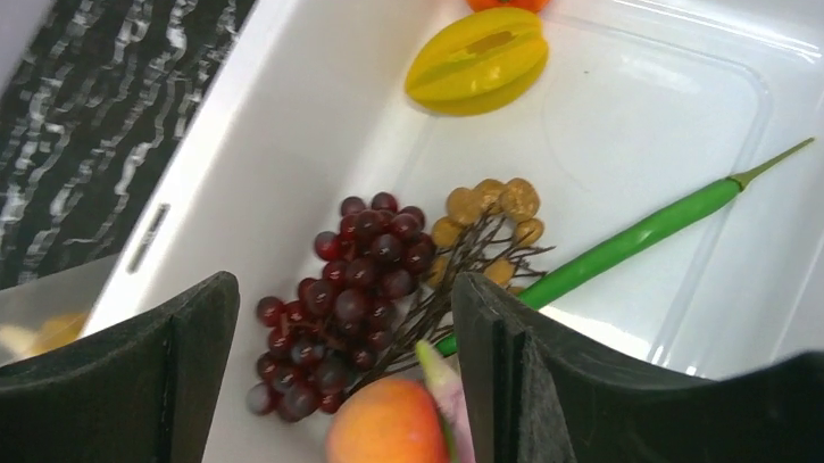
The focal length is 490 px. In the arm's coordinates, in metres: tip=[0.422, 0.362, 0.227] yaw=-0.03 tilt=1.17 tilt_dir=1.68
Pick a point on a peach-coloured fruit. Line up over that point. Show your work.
Peach-coloured fruit: pixel (385, 436)
Where the gripper would land: (447, 323)
Error right in the picture ≈ -0.025 m
Error up in the picture ≈ -0.063 m
Picture right, in the arm's axes = (cos(yaw), sin(yaw)) = (cos(-0.03), sin(-0.03)) = (1.000, -0.030)
Picture up, in the arm's axes = (-sin(yaw), cos(yaw)) = (0.030, 1.000)
Move = error right × picture right + error up × picture up = -0.025 × (1.000, -0.030) + (-0.063) × (0.030, 1.000) = (-0.027, -0.062) m
Goal = tip + move = (0.422, 0.362) + (-0.027, -0.062) = (0.395, 0.300) m
Distance to move = √((-0.027)² + (-0.062)²) = 0.068 m
Lined up already (within 0.02 m)? 0.068 ≥ 0.02, so no
